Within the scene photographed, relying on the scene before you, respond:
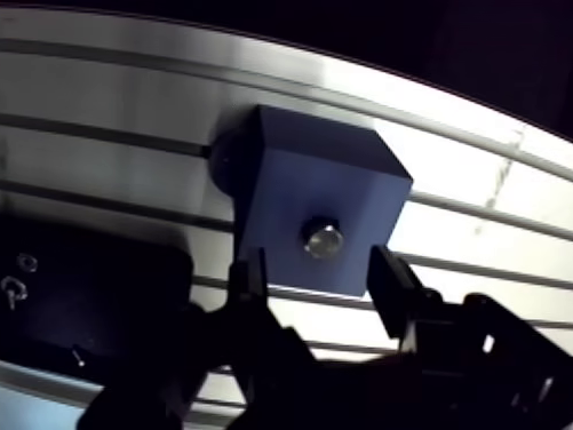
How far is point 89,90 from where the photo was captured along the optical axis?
9.25 inches

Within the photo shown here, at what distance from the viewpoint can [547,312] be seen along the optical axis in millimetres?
374

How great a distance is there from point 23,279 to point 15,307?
0.033 metres

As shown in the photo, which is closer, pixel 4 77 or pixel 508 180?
pixel 4 77

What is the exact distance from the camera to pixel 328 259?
0.224 meters

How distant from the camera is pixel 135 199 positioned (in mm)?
276

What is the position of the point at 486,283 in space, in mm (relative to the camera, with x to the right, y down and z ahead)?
(170, 56, 340)

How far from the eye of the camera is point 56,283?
0.974 ft

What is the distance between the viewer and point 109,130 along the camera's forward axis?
25.3 cm

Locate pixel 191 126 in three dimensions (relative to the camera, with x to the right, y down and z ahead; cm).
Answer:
(-5.6, -5.3, 25.4)

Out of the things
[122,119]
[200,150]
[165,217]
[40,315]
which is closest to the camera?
[122,119]

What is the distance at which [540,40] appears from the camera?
1022mm

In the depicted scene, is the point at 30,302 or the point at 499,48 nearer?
the point at 30,302

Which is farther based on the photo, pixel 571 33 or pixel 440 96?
pixel 571 33

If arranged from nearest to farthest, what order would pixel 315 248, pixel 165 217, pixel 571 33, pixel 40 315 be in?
pixel 315 248 < pixel 165 217 < pixel 40 315 < pixel 571 33

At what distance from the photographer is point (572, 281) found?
0.357 metres

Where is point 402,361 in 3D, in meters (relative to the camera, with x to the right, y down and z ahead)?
(0.031, 0.039, 0.109)

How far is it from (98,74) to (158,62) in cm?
3.6

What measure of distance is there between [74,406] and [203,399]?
131 mm

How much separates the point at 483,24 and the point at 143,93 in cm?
105.7

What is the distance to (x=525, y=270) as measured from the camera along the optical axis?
1.114ft

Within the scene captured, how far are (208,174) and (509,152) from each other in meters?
0.212

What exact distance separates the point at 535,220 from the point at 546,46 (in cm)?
102.2
